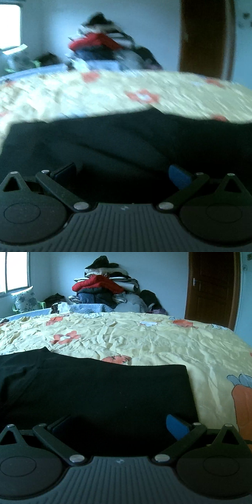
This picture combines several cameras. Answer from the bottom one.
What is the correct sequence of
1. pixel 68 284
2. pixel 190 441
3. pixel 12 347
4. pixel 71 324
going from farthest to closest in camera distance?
pixel 68 284 → pixel 71 324 → pixel 12 347 → pixel 190 441

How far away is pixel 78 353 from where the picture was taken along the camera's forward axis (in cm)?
29.3

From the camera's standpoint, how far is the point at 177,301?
1996 mm

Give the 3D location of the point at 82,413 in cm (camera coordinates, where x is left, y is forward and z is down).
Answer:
(4.5, 14.3, 3.7)

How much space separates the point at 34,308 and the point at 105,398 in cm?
249.1

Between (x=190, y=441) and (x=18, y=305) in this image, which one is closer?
(x=190, y=441)

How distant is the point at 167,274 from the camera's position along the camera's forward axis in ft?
5.878

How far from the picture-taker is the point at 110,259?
72.54 inches

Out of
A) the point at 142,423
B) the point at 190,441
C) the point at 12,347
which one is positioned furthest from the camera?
the point at 12,347

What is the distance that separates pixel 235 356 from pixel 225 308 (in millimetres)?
2227

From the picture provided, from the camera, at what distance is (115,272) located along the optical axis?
173.1 cm

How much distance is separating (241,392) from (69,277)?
305.4 centimetres

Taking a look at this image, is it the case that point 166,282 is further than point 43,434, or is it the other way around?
point 166,282

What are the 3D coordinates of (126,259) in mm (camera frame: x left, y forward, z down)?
(-35, 1796, -1934)

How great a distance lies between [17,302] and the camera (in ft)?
5.154

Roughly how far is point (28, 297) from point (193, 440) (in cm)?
264.4

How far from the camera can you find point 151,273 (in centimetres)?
184.6

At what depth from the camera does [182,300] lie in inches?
77.36

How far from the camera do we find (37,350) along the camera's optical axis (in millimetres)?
270

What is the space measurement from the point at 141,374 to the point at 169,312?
2322 mm

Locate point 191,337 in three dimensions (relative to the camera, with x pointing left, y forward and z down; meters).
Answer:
(-0.188, 0.374, -0.117)

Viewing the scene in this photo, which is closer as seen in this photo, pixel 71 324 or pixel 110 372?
pixel 110 372

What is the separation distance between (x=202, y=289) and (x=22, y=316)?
2.424 metres
